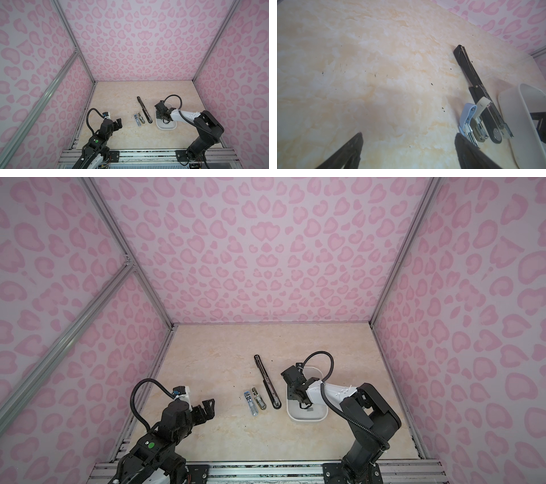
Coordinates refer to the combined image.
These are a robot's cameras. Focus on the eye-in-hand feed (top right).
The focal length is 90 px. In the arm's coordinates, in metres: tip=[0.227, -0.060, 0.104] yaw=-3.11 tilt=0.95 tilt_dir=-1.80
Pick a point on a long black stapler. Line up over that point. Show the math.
Long black stapler: pixel (472, 73)
Going straight down, the gripper lands at: (389, 136)
Error right in the picture ≈ 0.237 m
Error up in the picture ≈ 0.156 m
Picture right, in the arm's axes = (cos(yaw), sin(yaw)) = (cos(-3.11), sin(-3.11)) = (-1.000, -0.032)
Picture up, in the arm's axes = (-sin(yaw), cos(yaw)) = (0.032, -1.000)
Move = error right × picture right + error up × picture up = 0.237 × (-1.000, -0.032) + 0.156 × (0.032, -1.000) = (-0.232, -0.164) m
New position = tip + move = (0.227, -0.060) + (-0.232, -0.164) = (-0.005, -0.224) m
Distance to move = √((-0.232)² + (-0.164)²) = 0.284 m
Already lined up (within 0.02 m)? 0.284 ≥ 0.02, so no
